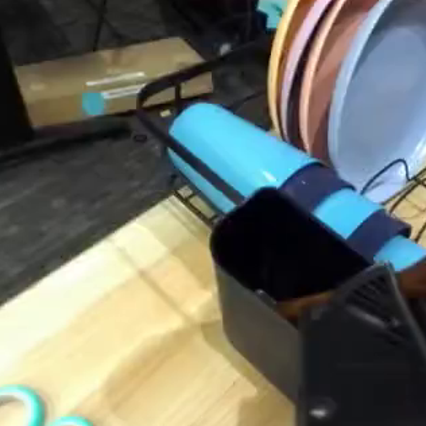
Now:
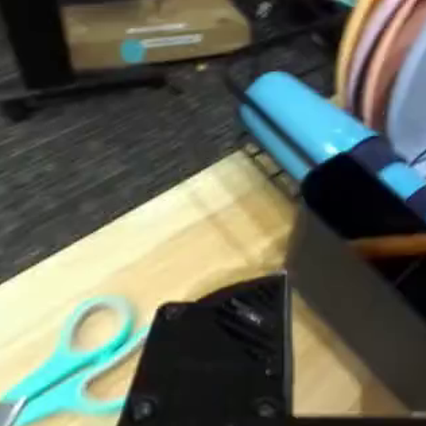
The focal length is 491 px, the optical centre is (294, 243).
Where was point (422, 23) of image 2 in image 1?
[349, 33]
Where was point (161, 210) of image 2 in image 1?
[82, 273]
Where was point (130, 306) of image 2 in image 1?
[38, 397]
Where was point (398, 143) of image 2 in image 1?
[342, 169]
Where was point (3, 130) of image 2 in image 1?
out of view
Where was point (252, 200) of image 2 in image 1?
[191, 249]
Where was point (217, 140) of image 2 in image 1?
hidden
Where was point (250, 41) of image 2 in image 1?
[211, 83]
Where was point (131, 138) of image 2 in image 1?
[96, 191]
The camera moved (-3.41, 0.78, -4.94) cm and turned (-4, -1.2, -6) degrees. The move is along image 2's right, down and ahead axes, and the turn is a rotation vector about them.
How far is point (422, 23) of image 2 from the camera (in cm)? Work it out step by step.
In image 1: (349, 33)
Lens distortion: small
Without the rotation = (349, 33) rotated by (4, 1.2, 6) degrees = (386, -2)
Shift in x = 386 − 422 = -36 px
Pixels from centre = 386 − 294 = 92 px
Depth = (focal length × move right − pixels from centre × move ahead) / shift = (491 × (-3.41) − 92 × (-4.94)) / (-36) = (-1674.31 − (-454.48)) / (-36) = -1219.83 / (-36) = 33.9 cm
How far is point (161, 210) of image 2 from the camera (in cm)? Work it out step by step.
In image 1: (82, 273)
Lens distortion: small
Without the rotation = (82, 273) rotated by (4, 1.2, 6) degrees = (94, 217)
Shift in x = 94 − 161 = -67 px
Pixels from centre = 94 − 294 = -200 px
Depth = (focal length × move right − pixels from centre × move ahead) / shift = (491 × (-3.41) − (-200) × (-4.94)) / (-67) = (-1674.31 − 988) / (-67) = -2662.31 / (-67) = 39.7 cm
